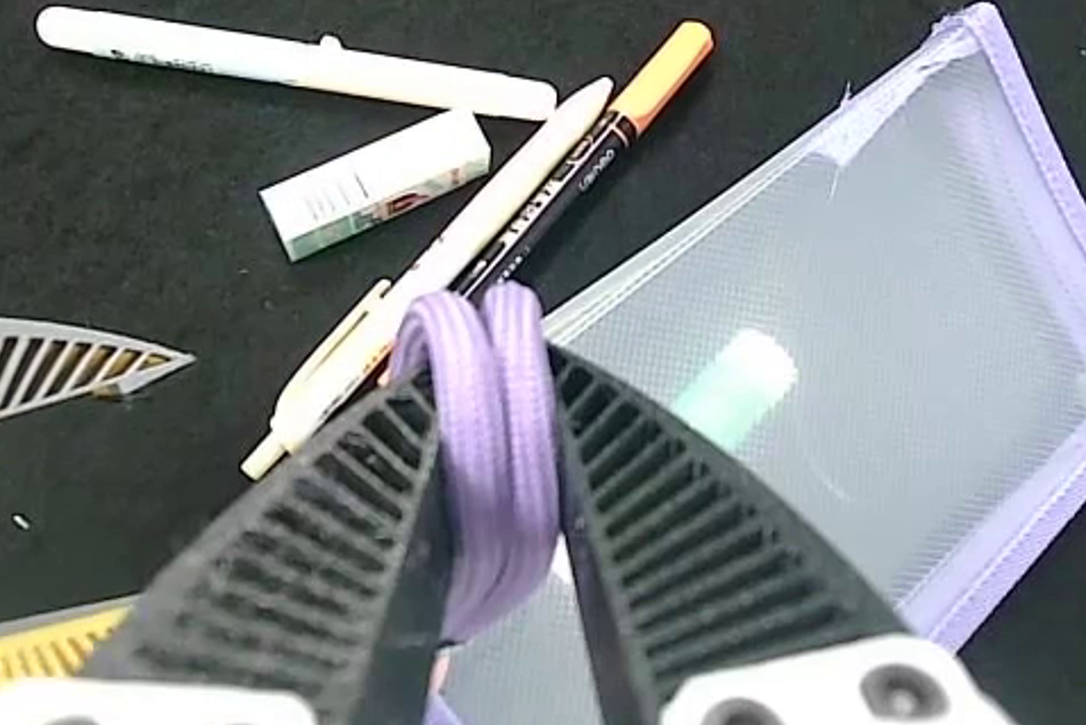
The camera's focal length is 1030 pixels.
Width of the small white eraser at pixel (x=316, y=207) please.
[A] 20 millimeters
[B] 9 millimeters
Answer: A
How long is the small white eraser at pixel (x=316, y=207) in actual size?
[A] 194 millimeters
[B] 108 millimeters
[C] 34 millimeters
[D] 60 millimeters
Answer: D
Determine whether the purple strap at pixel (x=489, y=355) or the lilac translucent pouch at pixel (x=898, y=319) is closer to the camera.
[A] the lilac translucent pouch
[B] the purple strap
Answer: B
